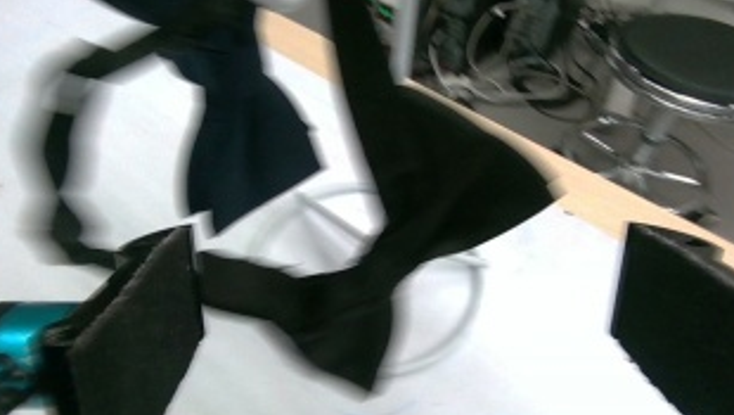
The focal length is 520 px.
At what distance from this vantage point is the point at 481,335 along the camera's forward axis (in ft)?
0.92

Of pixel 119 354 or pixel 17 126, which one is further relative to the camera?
pixel 17 126

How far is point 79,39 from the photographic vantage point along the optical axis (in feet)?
1.52

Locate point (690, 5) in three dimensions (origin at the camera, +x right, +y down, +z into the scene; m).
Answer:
(1.006, -0.625, 1.650)

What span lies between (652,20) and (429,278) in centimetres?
101.3

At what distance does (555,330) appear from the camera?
0.29 metres

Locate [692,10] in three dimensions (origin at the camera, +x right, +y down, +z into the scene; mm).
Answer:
(1025, -618, 1668)

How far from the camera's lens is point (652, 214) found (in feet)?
1.25

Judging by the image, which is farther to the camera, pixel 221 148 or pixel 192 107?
pixel 192 107

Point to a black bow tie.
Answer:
(408, 221)

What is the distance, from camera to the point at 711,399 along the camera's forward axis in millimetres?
75

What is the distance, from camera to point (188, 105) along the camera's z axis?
16.00 inches

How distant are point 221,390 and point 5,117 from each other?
0.29m

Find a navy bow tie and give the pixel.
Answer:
[228,100]

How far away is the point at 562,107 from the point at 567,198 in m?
1.36

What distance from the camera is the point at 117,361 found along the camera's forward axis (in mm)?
68

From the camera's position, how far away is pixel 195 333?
0.09 m

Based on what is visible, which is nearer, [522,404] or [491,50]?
[522,404]

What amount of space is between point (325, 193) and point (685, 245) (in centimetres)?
27.4
